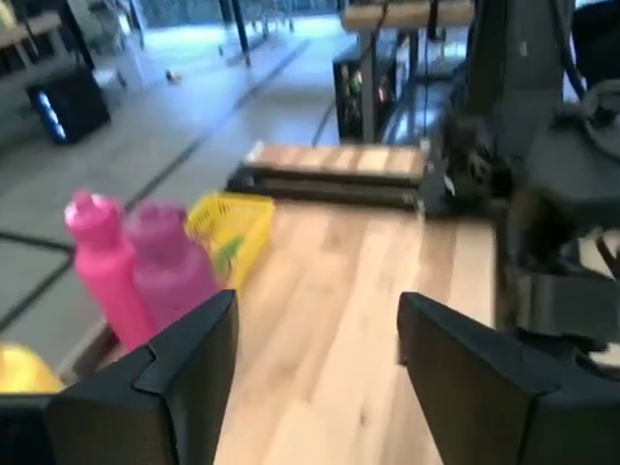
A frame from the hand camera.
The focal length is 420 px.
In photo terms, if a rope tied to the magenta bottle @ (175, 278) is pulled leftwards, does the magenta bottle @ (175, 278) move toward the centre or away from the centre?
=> away from the centre
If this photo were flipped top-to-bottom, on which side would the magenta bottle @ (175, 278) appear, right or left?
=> left
